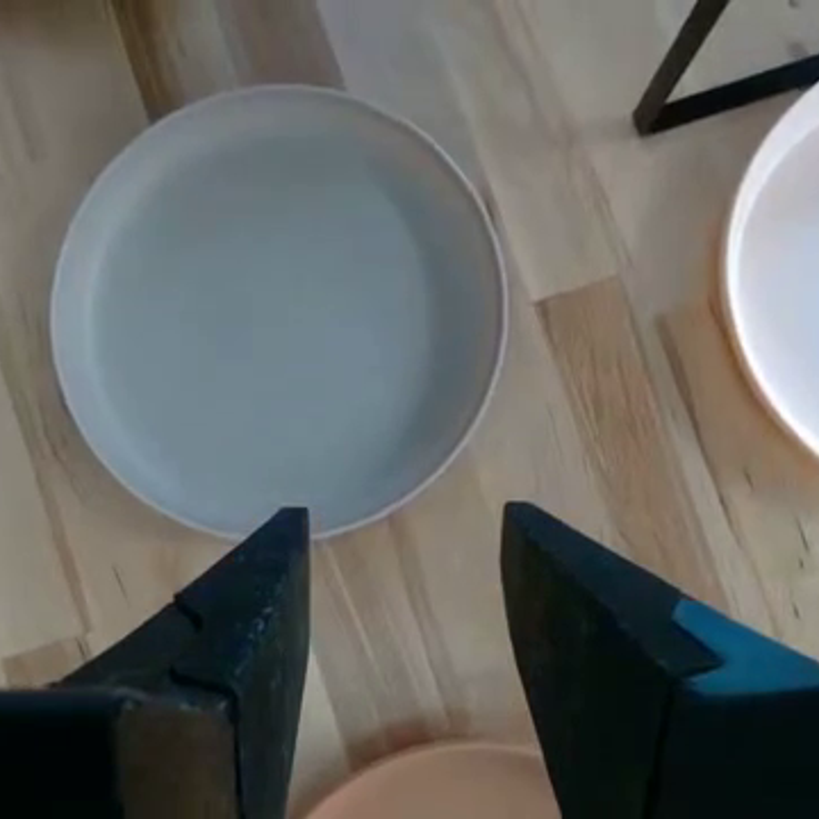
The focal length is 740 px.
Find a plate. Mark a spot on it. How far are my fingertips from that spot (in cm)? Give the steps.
Where the fingertips would meet: at (410, 537), depth ≈ 10.9 cm
Plate: at (283, 285), depth ≈ 31.9 cm
Ahead = object depth − fingertip depth = 31.9 − 10.9 = 21.0 cm
Right of the fingertips ≈ -3.4 cm
Down from the fingertips ≈ -7.3 cm
Total distance = √(ahead² + right² + down²) = √(21.0² + (-3.4)² + (-7.3)²) = 22.5 cm
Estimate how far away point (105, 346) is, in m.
0.321
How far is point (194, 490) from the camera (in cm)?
31.5
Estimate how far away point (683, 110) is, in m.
0.308
